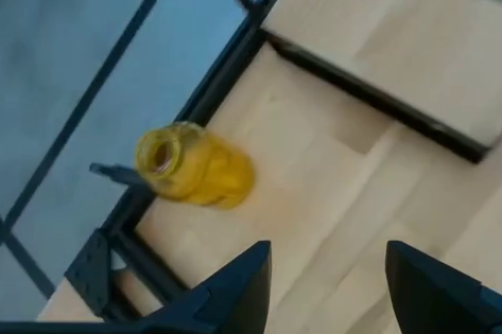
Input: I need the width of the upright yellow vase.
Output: The upright yellow vase: about 5.7 cm.
